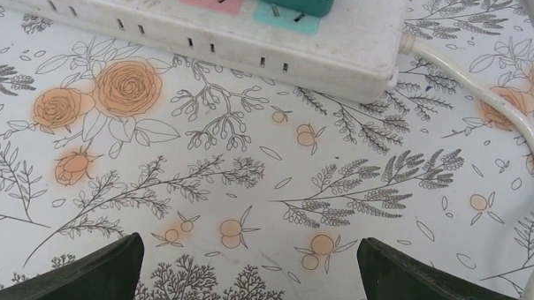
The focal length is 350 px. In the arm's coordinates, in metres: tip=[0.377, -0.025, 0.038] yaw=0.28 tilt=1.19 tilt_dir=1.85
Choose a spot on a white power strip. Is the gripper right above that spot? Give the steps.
White power strip: at (346, 60)
Spot straight below the gripper: (249, 256)
Offset right in the picture: about 0.050 m
Offset up in the picture: about 0.097 m
Picture right, in the arm's axes = (cos(yaw), sin(yaw)) = (cos(0.28), sin(0.28)) = (0.961, 0.276)
Picture up, in the arm's axes = (-sin(yaw), cos(yaw)) = (-0.276, 0.961)
Move = offset right * picture right + offset up * picture up = 0.050 * (0.961, 0.276) + 0.097 * (-0.276, 0.961) = (0.021, 0.107) m
Goal = tip + move = (0.377, -0.025) + (0.021, 0.107) = (0.398, 0.082) m
Distance to move = sqrt(0.021^2 + 0.107^2) = 0.109 m
Lined up (within 0.02 m)? 0.109 >= 0.02, so no
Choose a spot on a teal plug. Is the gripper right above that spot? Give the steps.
Teal plug: at (313, 3)
Spot straight below the gripper: (249, 256)
Offset right in the picture: about 0.032 m
Offset up in the picture: about 0.121 m
Picture right, in the arm's axes = (cos(yaw), sin(yaw)) = (cos(0.28), sin(0.28)) = (0.961, 0.276)
Picture up, in the arm's axes = (-sin(yaw), cos(yaw)) = (-0.276, 0.961)
Move = offset right * picture right + offset up * picture up = 0.032 * (0.961, 0.276) + 0.121 * (-0.276, 0.961) = (-0.003, 0.125) m
Goal = tip + move = (0.377, -0.025) + (-0.003, 0.125) = (0.374, 0.100) m
Distance to move = sqrt((-0.003)^2 + 0.125^2) = 0.125 m
Lined up (within 0.02 m)? 0.125 >= 0.02, so no
